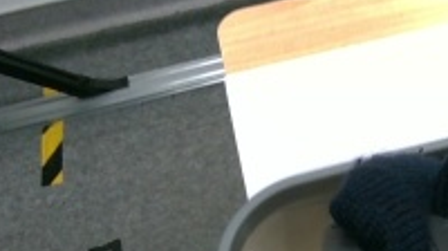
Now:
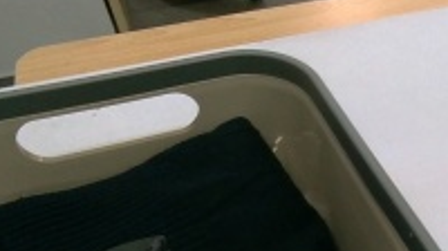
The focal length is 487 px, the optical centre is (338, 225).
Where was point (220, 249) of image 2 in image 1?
out of view
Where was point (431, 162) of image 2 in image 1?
out of view
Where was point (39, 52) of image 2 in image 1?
[237, 18]
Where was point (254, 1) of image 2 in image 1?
out of view
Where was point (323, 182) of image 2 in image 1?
out of view
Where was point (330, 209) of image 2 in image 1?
out of view
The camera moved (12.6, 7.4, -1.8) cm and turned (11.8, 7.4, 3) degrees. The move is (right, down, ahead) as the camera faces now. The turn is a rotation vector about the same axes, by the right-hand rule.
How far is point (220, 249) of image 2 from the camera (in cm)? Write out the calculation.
In image 1: out of view, so can't triangulate
Estimated depth: about 21.4 cm
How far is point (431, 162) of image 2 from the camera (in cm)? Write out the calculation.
In image 1: out of view, so can't triangulate
Estimated depth: about 32.0 cm
